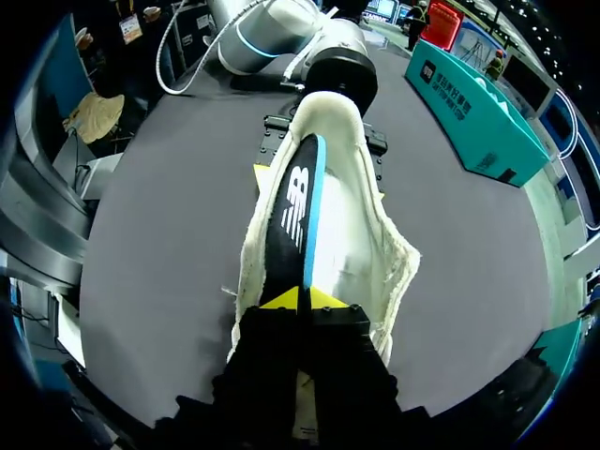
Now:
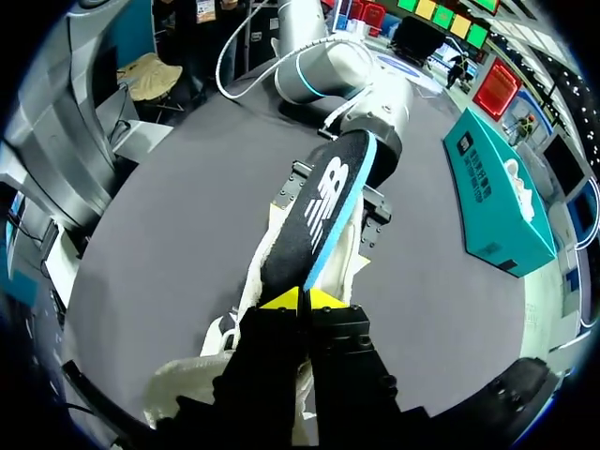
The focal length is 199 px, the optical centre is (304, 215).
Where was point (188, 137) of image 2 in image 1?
[148, 142]
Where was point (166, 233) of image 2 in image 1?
[150, 246]
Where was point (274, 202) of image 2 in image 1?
[257, 162]
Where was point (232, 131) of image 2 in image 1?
[190, 120]
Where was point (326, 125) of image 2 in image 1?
[287, 77]
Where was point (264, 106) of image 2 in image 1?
[215, 88]
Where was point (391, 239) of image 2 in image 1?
[393, 170]
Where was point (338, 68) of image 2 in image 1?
[283, 21]
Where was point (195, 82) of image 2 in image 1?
[139, 101]
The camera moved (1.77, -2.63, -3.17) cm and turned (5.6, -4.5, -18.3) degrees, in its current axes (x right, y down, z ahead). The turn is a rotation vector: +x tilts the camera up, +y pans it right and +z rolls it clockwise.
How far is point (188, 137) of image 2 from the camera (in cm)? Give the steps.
Same point in image 1: (148, 142)
Lens distortion: too large to triangulate
Depth ≈ 30.7 cm
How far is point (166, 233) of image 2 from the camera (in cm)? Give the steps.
Same point in image 1: (150, 246)
Lens distortion: too large to triangulate
Depth ≈ 21.8 cm
